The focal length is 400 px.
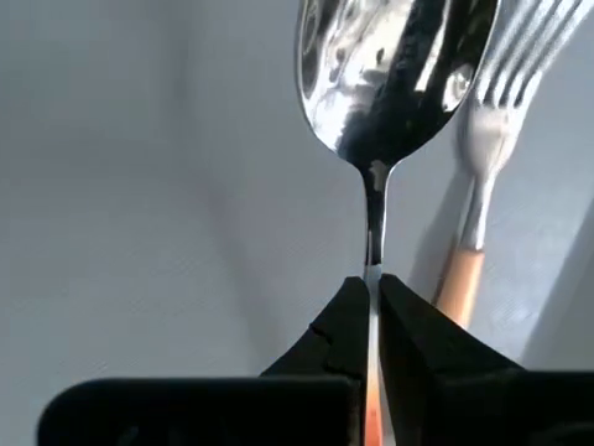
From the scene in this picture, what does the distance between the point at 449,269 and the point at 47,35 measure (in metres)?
0.139

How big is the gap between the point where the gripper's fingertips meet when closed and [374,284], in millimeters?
10

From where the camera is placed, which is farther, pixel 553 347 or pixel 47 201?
pixel 553 347

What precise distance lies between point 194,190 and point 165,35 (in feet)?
0.129

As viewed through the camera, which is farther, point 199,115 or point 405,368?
point 199,115

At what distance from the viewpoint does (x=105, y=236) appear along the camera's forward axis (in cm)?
11.3

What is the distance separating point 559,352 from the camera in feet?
0.579

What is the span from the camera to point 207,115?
0.108 m

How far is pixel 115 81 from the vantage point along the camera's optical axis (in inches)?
3.92

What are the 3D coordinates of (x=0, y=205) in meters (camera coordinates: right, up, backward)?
(-0.072, 0.004, -0.104)

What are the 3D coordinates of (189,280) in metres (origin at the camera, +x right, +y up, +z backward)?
(-0.032, -0.017, -0.124)

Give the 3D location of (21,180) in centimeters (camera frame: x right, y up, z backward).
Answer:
(-6.7, 1.0, -10.3)

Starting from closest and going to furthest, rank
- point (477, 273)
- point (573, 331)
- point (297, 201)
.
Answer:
point (297, 201) < point (477, 273) < point (573, 331)

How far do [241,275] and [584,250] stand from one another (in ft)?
0.480

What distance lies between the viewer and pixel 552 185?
0.145m

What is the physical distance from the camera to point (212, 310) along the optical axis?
0.425 ft

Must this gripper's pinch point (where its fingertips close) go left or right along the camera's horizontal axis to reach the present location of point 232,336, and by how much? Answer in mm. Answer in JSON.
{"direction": "left", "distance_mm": 42}

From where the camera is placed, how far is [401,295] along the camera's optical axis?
0.089 metres

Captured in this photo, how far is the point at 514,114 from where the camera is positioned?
129 millimetres

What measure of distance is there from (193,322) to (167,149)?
55 mm

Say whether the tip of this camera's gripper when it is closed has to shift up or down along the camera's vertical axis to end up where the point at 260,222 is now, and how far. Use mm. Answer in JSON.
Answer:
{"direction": "up", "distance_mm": 19}

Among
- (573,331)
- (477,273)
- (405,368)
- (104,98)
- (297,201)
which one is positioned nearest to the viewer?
(405,368)

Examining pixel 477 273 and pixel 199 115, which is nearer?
pixel 199 115

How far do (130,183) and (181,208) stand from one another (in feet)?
0.047

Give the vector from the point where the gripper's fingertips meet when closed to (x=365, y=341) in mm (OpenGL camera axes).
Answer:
(-9, -2, 39)

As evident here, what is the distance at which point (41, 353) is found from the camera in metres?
0.121

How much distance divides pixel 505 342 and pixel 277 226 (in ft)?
0.405
